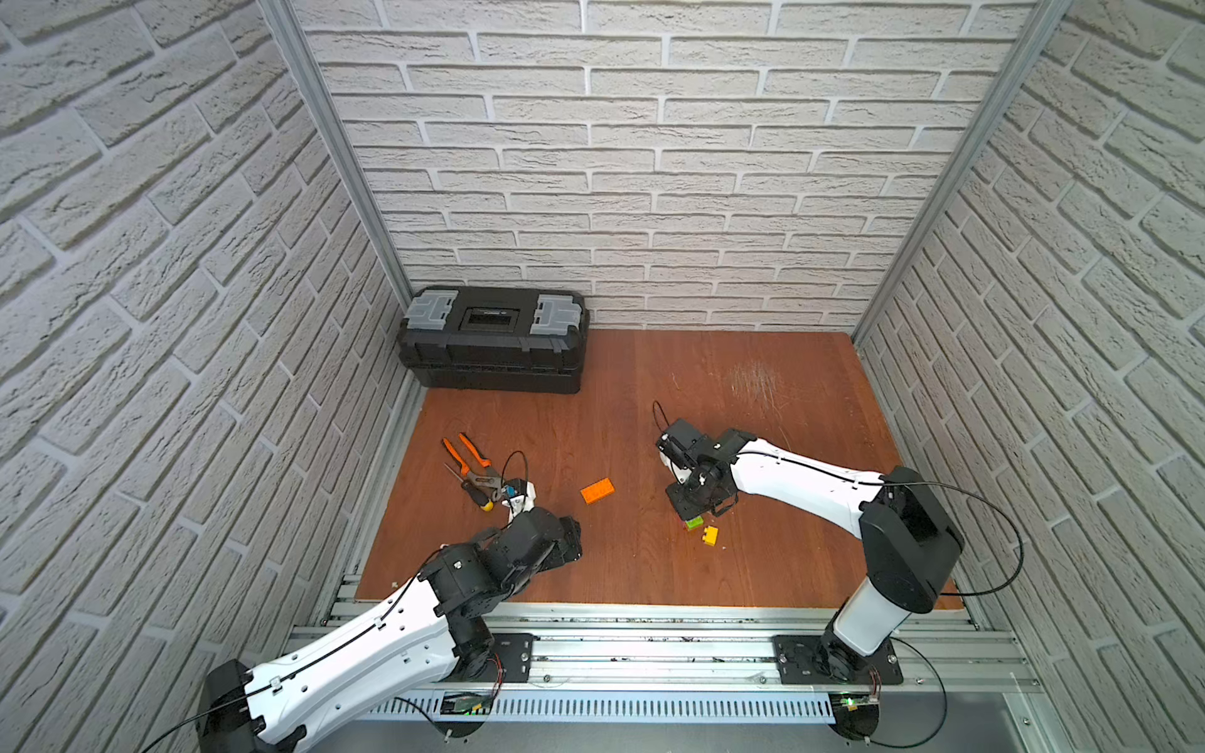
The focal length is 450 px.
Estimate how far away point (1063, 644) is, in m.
0.695
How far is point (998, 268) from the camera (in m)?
0.808
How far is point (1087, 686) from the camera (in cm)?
66.2
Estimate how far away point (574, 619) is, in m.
0.823
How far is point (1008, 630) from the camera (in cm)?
79.3
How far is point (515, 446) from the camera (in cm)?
101.4
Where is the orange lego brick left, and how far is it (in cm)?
(603, 487), 94.7 cm
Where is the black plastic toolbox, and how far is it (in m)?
(497, 338), 0.984 m
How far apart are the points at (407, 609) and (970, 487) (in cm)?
98.2
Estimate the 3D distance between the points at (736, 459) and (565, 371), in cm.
50.6
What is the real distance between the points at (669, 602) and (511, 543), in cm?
37.5
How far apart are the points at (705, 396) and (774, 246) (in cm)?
38.6
